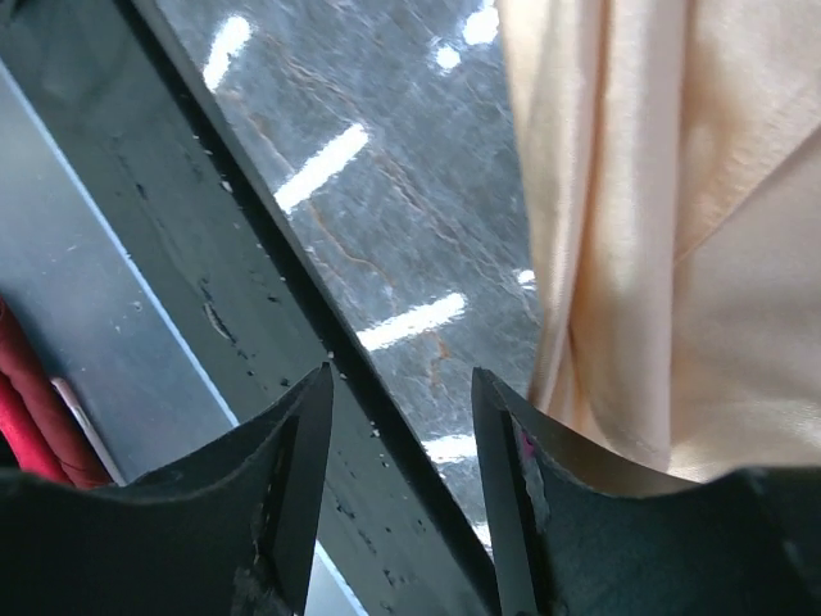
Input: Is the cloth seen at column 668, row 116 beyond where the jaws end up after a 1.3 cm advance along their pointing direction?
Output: Yes
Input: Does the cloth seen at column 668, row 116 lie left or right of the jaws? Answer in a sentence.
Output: With the gripper as reference, the cloth seen at column 668, row 116 sits to the right.
